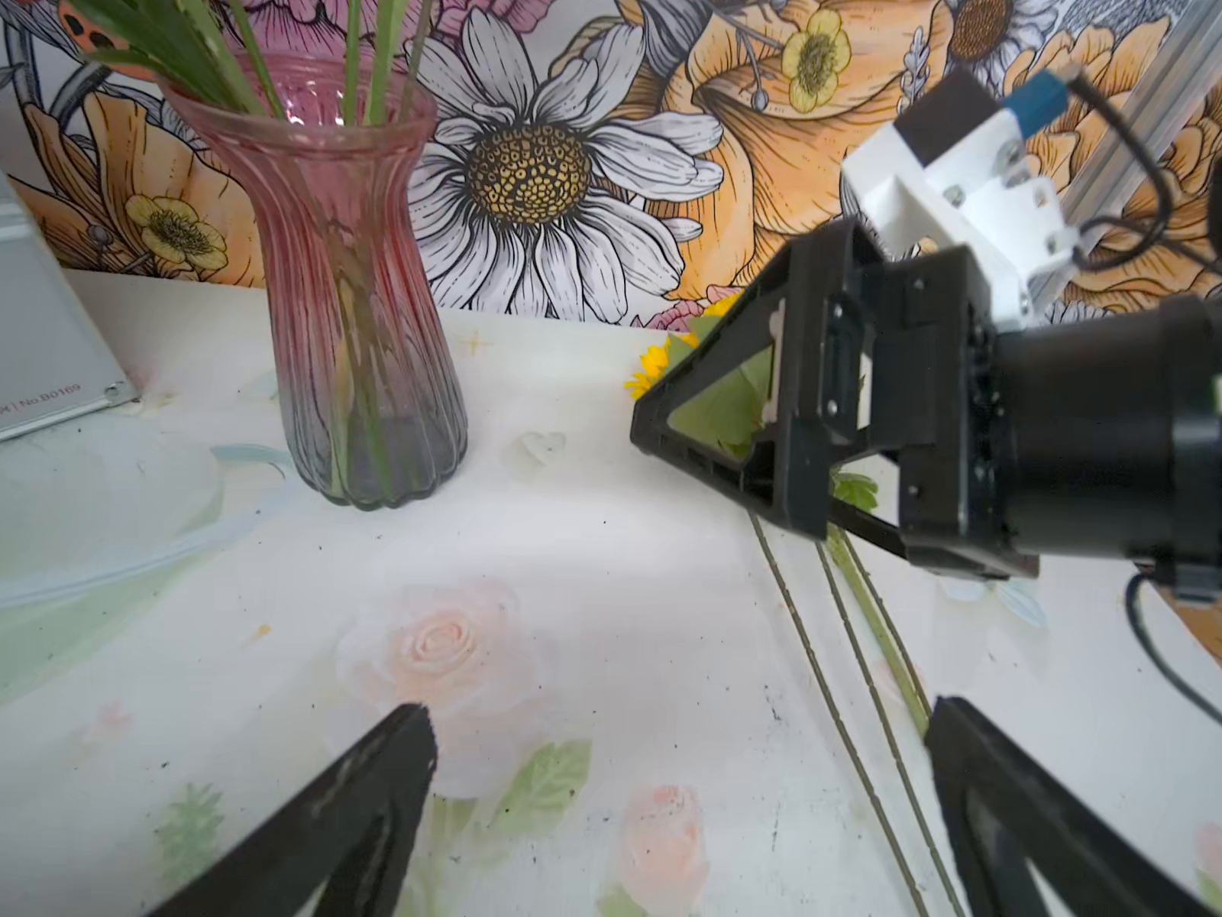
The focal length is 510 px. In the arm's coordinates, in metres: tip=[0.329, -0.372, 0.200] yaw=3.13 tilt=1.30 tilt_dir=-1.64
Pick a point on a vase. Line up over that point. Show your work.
Vase: pixel (373, 412)
Going straight down, the gripper lands at: (596, 906)
Gap right in the image: about -0.152 m
Gap up in the image: about 0.183 m
Image right, in the arm's axes = (cos(yaw), sin(yaw)) = (cos(3.13), sin(3.13)) = (-1.000, 0.012)
Image up, in the arm's axes = (-sin(yaw), cos(yaw)) = (-0.012, -1.000)
Move = gap right * image right + gap up * image up = -0.152 * (-1.000, 0.012) + 0.183 * (-0.012, -1.000) = (0.150, -0.185) m
New position = tip + move = (0.329, -0.372) + (0.150, -0.185) = (0.479, -0.557) m
Length of the move = sqrt(0.150^2 + (-0.185)^2) = 0.238 m
Lined up to begin with (within 0.02 m)? 0.238 >= 0.02, so no
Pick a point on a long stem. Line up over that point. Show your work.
Long stem: pixel (826, 692)
Going straight down, the gripper lands at: (596, 906)
Gap right in the image: about 0.127 m
Gap up in the image: about 0.097 m
Image right, in the arm's axes = (cos(yaw), sin(yaw)) = (cos(3.13), sin(3.13)) = (-1.000, 0.012)
Image up, in the arm's axes = (-sin(yaw), cos(yaw)) = (-0.012, -1.000)
Move = gap right * image right + gap up * image up = 0.127 * (-1.000, 0.012) + 0.097 * (-0.012, -1.000) = (-0.128, -0.095) m
New position = tip + move = (0.329, -0.372) + (-0.128, -0.095) = (0.201, -0.467) m
Length of the move = sqrt((-0.128)^2 + (-0.095)^2) = 0.159 m
Lined up to begin with (within 0.02 m)? 0.159 >= 0.02, so no
